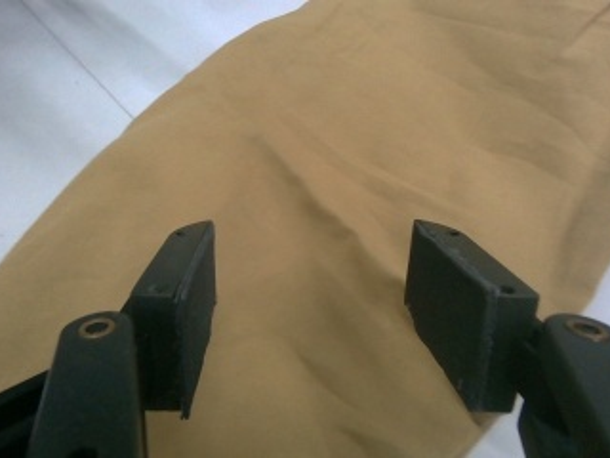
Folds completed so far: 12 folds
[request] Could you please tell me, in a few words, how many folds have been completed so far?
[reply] 12 folds
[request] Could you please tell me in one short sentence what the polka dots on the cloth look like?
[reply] The cloth has no polka dots; it is plain.
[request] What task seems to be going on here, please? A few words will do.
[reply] Possibly handling or folding fabric
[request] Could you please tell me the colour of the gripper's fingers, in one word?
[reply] Black
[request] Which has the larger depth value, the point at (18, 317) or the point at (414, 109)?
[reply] the point at (414, 109)
